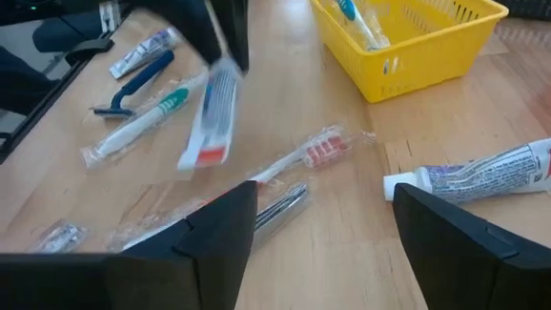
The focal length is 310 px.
Question: How far is the wrapped toothbrush at 345,6 laterally from where the fingertips are?
Answer: Looks like 0.028m to the right.

Question: Given the gripper's current pointing direction, how far ahead of the fingertips is the wrapped toothbrush at 345,6?
Answer: About 0.211m, forward only.

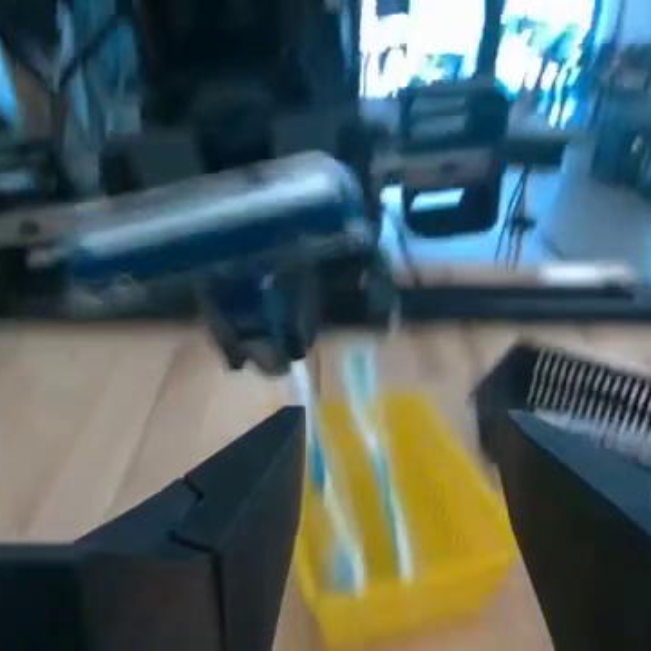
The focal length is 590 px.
Question: Given the gripper's current pointing direction, how far ahead of the fingertips is the yellow basket at 400,516?
Answer: About 0.185m, forward only.

